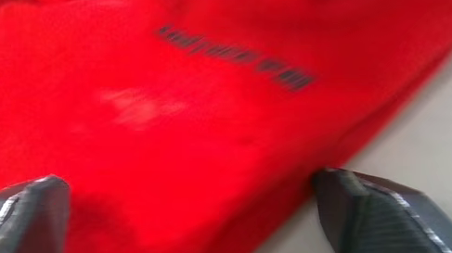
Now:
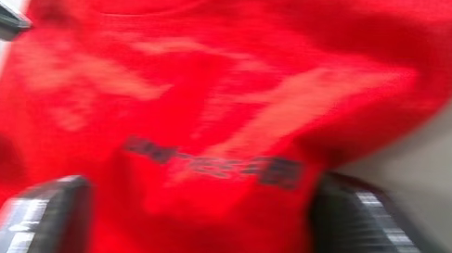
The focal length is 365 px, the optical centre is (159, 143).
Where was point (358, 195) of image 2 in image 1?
on the gripper
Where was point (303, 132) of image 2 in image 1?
moved
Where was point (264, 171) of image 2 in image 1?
moved
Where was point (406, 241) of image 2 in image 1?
on the gripper
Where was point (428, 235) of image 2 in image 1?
on the gripper
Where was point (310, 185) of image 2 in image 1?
moved
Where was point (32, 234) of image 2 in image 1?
on the gripper
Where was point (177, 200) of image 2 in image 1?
moved
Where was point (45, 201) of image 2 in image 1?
on the gripper
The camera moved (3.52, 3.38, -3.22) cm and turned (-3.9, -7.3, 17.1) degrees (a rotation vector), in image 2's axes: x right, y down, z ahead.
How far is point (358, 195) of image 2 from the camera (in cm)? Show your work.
Match in image 1: it moves with the camera, so can't triangulate
Depth by eye ≈ 7.4 cm
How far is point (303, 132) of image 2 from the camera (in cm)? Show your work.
Match in image 1: it moved, so can't triangulate
Depth by eye ≈ 8.4 cm
